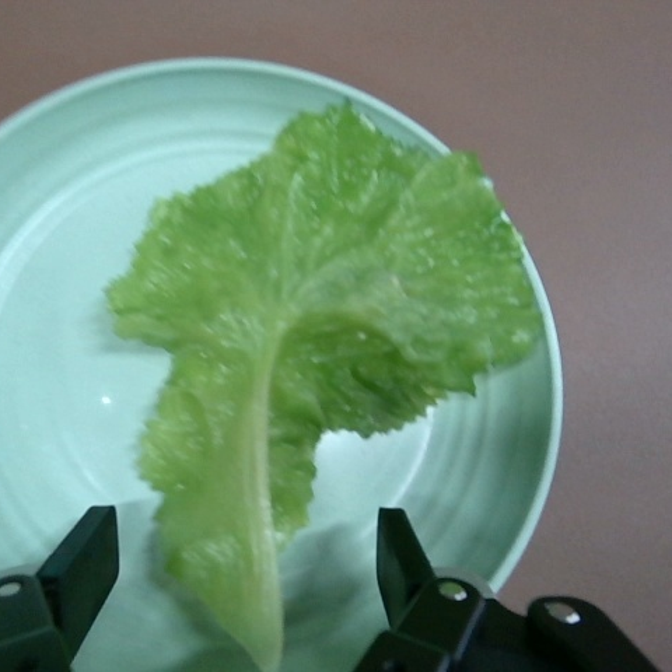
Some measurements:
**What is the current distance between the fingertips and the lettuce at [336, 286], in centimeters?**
roughly 8.4 cm

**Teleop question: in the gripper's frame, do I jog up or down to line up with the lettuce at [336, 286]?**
up

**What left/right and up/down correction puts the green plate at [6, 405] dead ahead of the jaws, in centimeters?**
left 6.8 cm and up 4.5 cm

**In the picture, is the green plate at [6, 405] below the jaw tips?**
no

